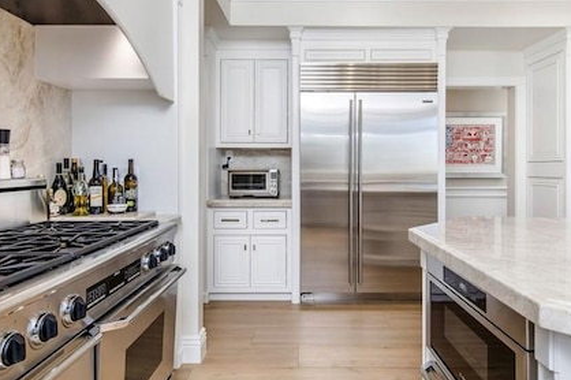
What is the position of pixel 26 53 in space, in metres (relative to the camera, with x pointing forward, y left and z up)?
(2.03, 1.24, 0.65)

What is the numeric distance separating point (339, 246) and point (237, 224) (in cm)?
91

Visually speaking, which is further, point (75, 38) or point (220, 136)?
point (220, 136)

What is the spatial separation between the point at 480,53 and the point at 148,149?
11.7ft

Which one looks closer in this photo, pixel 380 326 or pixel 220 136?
pixel 380 326

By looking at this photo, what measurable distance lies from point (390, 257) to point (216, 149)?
6.28ft

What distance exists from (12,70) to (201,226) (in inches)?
52.6

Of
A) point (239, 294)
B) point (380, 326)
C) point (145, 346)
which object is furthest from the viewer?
point (239, 294)

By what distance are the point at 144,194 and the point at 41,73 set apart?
2.75ft

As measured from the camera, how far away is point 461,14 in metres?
3.62

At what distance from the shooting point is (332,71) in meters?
3.65

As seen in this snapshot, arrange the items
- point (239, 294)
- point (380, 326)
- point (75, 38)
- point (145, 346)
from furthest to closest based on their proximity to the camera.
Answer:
point (239, 294)
point (380, 326)
point (75, 38)
point (145, 346)

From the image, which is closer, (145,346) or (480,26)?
(145,346)

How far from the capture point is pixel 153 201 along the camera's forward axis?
255cm

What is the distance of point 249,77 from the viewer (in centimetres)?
405

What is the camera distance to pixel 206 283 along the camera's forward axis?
3.76 metres

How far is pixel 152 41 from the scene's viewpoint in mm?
2162

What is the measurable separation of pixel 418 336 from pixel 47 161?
8.42 feet

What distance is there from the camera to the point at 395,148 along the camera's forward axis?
365cm

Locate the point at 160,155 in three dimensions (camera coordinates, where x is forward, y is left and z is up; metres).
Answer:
(2.53, 0.74, 0.21)

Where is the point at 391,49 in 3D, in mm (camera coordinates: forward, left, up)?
(3694, -939, 1243)

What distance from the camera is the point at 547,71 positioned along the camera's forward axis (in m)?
3.97

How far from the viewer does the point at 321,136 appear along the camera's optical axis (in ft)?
12.0
